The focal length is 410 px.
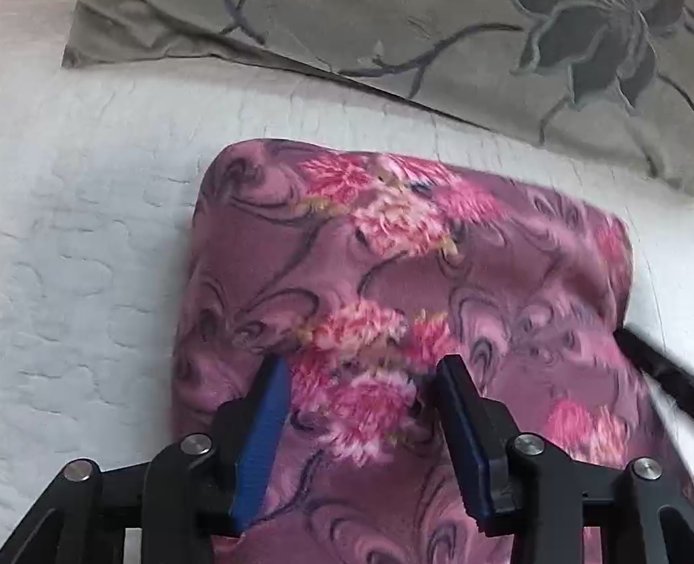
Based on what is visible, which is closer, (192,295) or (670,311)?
(192,295)

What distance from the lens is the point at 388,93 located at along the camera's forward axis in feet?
0.781

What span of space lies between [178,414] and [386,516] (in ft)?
0.220

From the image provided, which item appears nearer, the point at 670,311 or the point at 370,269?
the point at 370,269

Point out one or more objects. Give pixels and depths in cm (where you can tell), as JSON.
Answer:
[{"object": "white quilted bedspread", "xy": [1, 291]}, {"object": "folded purple floral garment", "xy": [403, 304], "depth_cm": 12.4}]

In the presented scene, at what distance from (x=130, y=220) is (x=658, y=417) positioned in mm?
258

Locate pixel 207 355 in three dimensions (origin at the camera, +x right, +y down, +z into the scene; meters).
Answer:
(-0.040, 0.021, 0.112)

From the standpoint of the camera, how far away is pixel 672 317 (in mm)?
250

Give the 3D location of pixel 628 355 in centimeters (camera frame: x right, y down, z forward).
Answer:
(13.5, 3.7, 16.3)

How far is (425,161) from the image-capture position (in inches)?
5.96

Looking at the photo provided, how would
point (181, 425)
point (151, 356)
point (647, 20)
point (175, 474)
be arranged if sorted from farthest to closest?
point (647, 20)
point (151, 356)
point (181, 425)
point (175, 474)

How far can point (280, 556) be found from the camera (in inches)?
3.53

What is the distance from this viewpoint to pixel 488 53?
0.741 ft

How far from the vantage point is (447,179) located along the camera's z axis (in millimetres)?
148

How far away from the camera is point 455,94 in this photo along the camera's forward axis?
0.242 m

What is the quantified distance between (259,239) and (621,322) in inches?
7.04

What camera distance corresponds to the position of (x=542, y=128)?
266mm

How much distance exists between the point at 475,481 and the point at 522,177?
0.221 meters
